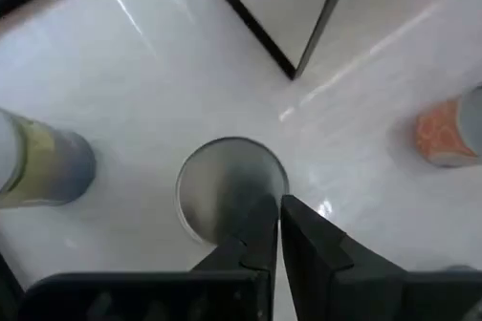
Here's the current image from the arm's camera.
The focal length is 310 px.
Range to the small can at (475, 130)? Answer in a sentence.
The estimated depth of the small can at (475, 130) from the camera is 22.6 centimetres.
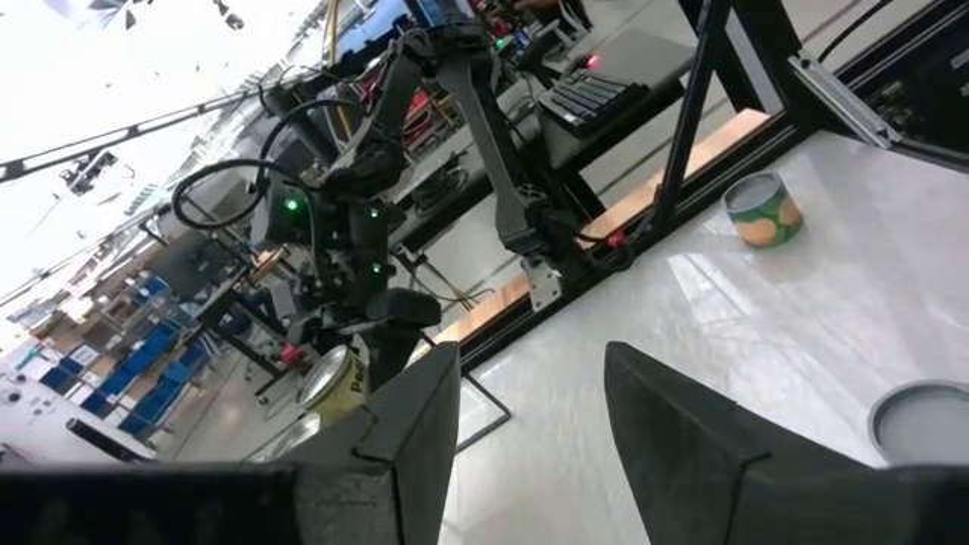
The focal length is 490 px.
Range to the small can at (330, 392)? Answer in a sentence.
The estimated depth of the small can at (330, 392) from the camera is 41.2 centimetres.
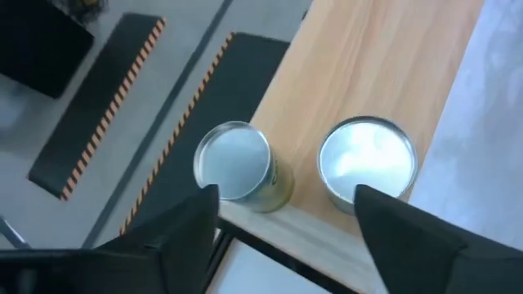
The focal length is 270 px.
Range to the small can at (237, 163)? Answer in a sentence.
The estimated depth of the small can at (237, 163) from the camera is 21.0 centimetres.
